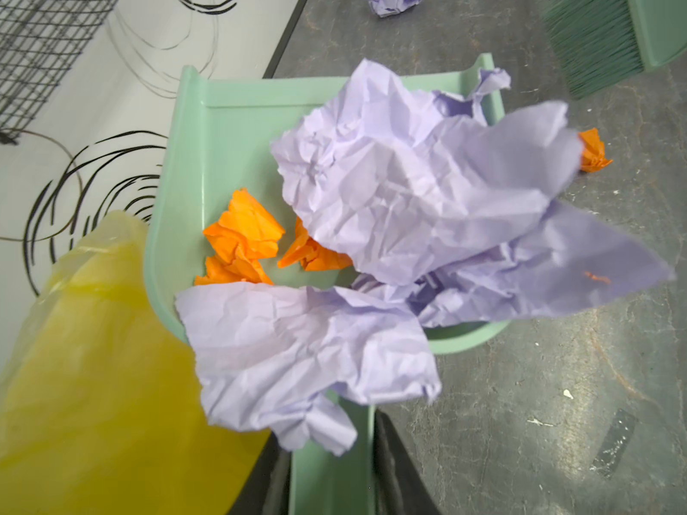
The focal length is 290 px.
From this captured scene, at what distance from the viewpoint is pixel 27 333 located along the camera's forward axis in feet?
0.548

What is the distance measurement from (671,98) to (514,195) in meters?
0.561

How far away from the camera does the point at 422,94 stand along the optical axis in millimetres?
115

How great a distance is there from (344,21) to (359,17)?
0.104 ft

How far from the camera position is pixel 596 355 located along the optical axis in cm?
34.2

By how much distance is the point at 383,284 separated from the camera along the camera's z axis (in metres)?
0.088

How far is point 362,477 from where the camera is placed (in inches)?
2.64

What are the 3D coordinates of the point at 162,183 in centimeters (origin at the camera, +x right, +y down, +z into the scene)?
(-7.3, -2.7, 11.4)

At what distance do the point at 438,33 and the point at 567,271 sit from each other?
0.610 metres

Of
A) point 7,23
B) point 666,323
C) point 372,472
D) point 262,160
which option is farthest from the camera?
point 666,323

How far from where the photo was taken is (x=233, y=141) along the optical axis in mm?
141

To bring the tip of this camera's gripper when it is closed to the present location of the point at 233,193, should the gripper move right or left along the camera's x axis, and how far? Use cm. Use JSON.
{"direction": "left", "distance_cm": 4.5}

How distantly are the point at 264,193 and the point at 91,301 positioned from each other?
144 millimetres

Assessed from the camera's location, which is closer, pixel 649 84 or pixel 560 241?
pixel 560 241

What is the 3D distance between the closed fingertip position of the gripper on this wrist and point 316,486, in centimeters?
2.7

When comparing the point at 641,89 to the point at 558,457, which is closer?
the point at 558,457

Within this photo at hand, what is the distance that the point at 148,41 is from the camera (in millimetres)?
403

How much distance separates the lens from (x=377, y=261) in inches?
3.42

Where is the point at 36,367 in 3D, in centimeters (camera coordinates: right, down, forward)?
(-18.2, 6.1, 16.4)

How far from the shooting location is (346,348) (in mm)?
71

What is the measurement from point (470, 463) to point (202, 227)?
1.229ft

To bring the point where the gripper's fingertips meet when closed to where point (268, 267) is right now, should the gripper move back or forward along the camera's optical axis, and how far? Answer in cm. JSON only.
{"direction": "forward", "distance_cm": 3.8}

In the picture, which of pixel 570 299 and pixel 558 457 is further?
pixel 558 457

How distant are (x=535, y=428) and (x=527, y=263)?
1.167 feet

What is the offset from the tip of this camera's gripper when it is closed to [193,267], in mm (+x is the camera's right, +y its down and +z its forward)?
(-62, -48, 30)

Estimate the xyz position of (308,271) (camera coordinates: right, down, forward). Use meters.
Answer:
(-0.016, 0.006, 0.129)

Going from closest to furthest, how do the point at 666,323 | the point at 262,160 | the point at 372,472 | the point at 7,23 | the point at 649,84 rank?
the point at 372,472, the point at 262,160, the point at 7,23, the point at 666,323, the point at 649,84
